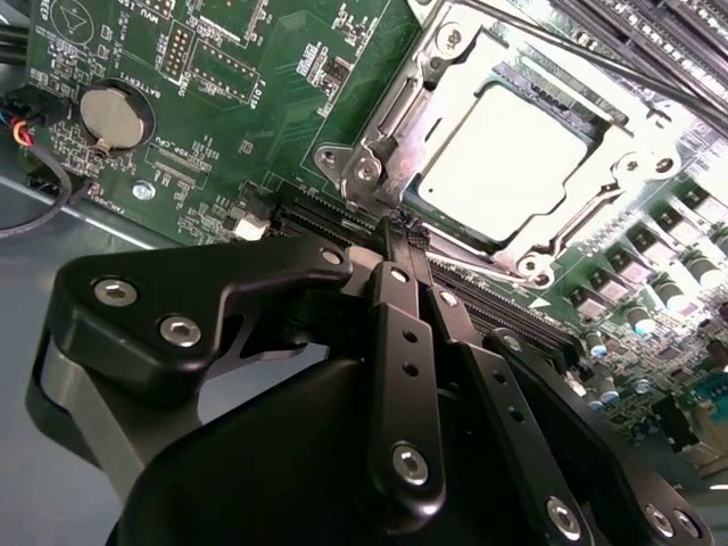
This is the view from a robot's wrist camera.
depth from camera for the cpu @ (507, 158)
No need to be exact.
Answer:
14 centimeters
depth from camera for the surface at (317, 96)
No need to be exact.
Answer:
14 centimeters
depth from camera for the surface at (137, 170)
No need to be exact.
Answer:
16 centimeters
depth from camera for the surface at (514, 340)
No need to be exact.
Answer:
12 centimeters
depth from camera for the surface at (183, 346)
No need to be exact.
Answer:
7 centimeters
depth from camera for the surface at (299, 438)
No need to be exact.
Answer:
7 centimeters
